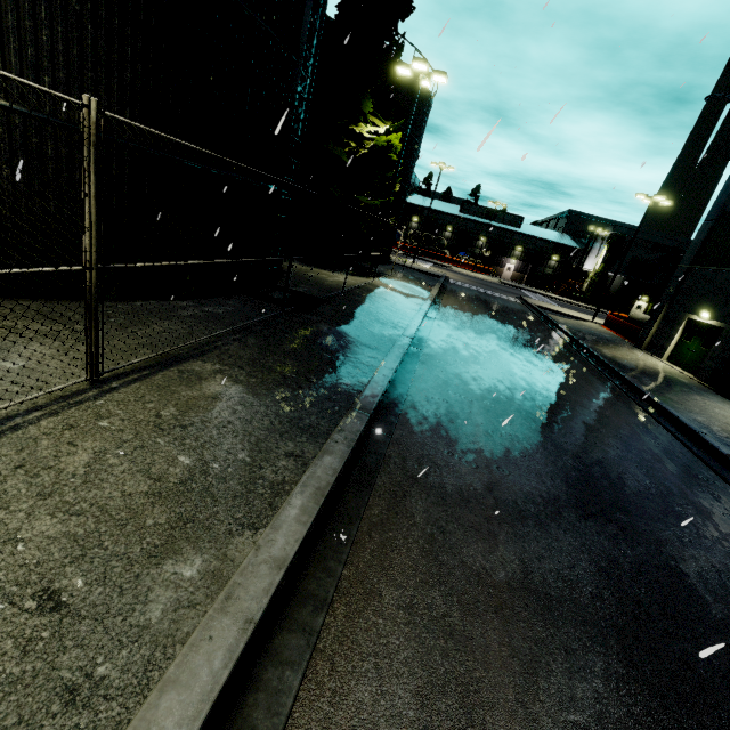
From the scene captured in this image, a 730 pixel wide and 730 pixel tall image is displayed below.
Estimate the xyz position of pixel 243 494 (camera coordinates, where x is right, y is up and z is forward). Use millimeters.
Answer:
(-1334, -1422, 4008)

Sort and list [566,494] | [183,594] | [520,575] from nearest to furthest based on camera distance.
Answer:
[183,594] < [520,575] < [566,494]

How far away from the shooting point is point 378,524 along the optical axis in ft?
12.8

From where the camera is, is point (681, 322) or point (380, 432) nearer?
point (380, 432)

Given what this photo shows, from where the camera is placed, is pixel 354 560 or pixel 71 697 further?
pixel 354 560

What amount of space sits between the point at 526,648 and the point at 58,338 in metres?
7.01

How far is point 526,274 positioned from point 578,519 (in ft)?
216

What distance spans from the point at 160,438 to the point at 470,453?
4.35m

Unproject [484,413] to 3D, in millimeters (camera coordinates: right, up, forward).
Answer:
(2405, -978, 7363)

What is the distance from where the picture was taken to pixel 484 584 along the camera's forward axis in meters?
3.53

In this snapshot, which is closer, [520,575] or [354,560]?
[354,560]

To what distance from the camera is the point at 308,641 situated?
2602mm

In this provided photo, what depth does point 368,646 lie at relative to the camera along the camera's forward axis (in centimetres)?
275

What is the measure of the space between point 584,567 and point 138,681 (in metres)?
4.30

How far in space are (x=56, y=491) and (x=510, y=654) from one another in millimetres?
4106

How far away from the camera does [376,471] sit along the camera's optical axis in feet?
15.1

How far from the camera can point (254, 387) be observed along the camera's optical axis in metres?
5.79

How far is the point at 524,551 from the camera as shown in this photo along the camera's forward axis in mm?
4082

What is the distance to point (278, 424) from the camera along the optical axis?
536 centimetres

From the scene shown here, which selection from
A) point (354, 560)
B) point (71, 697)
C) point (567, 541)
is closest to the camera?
point (71, 697)

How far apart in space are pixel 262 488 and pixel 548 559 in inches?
130

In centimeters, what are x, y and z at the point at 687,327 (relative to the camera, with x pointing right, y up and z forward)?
(1706, 196, 1933)

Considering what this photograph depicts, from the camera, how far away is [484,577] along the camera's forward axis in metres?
3.61
